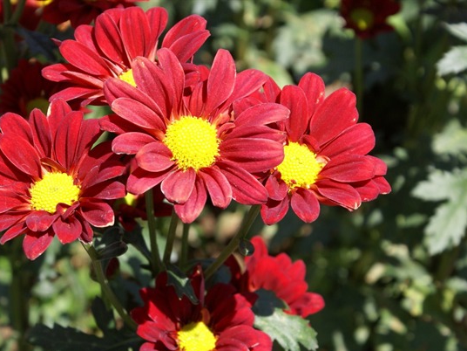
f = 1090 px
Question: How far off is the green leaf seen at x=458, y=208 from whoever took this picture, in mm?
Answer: 519

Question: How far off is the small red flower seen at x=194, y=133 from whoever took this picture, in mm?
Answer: 332

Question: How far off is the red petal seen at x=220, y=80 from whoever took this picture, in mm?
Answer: 334

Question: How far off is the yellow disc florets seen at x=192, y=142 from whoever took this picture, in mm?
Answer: 330

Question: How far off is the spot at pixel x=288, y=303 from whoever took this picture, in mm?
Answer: 401

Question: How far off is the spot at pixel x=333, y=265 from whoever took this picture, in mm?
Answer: 625

